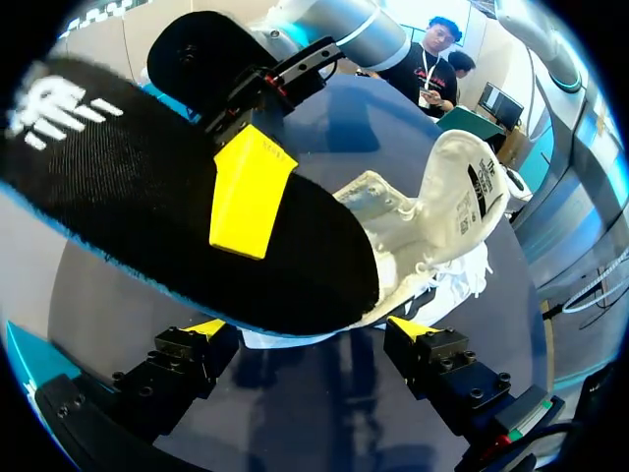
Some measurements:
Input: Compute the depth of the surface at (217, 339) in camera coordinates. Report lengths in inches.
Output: 3.2 in.
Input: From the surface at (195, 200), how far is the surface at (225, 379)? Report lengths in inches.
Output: 7.1 in.
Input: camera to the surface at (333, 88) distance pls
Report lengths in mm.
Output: 561 mm.
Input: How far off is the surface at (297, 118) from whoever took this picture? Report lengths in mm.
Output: 406 mm.
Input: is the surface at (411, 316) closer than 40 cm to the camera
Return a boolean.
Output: True
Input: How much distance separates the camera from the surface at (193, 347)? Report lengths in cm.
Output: 6.0 cm.
